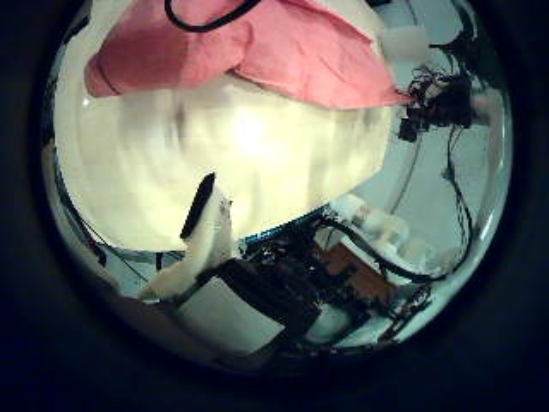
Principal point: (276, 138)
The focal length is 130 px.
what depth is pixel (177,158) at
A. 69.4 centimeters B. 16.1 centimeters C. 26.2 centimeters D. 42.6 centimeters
B
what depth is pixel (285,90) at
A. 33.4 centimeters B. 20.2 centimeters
B
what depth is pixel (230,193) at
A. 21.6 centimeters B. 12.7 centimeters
A
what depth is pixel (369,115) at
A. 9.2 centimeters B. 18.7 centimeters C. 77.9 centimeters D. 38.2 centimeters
D
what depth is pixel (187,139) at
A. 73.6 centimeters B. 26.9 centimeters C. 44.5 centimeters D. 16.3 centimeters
D
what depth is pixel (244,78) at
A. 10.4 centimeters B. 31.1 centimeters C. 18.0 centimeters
C
